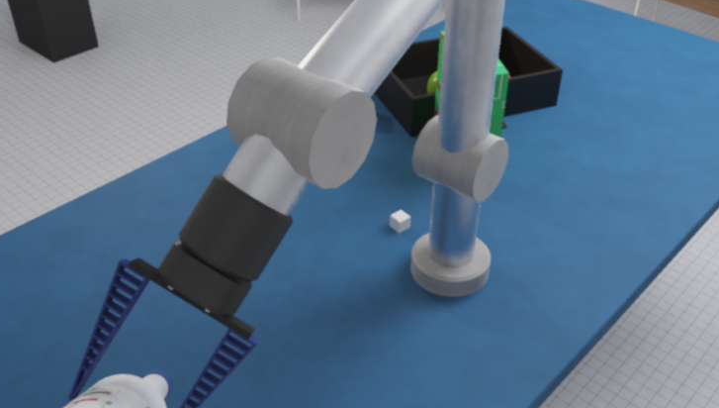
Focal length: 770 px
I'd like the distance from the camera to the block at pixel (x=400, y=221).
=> Estimated at 1120 mm.
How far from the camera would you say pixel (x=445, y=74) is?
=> I'd estimate 866 mm.
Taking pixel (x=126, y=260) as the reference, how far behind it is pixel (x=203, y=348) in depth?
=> 327 mm farther.
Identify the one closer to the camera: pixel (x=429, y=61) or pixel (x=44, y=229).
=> The nearer one is pixel (x=44, y=229).
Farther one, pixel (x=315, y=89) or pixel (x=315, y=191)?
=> Pixel (x=315, y=191) is the more distant one.
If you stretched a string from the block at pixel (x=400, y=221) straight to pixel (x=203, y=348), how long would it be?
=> ~337 mm
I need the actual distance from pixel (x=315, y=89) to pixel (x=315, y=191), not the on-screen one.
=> Somewhere around 635 mm.
